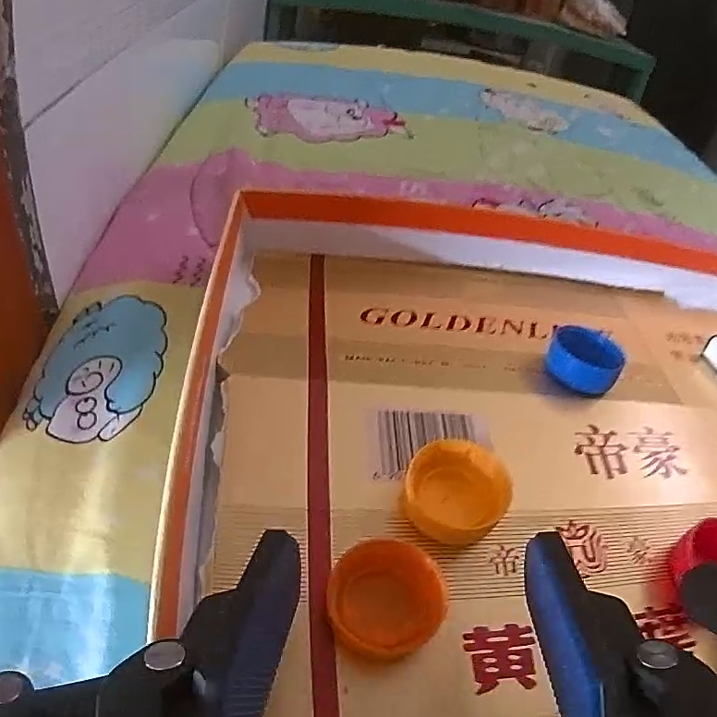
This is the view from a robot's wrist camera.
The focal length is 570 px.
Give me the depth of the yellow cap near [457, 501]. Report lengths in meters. Estimated at 0.163m.
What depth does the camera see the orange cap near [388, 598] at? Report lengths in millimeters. Its depth is about 140mm.
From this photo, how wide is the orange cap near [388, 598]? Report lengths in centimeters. Somewhere near 3.0cm.
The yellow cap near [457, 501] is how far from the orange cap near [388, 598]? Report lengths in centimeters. They're about 3.6cm apart.
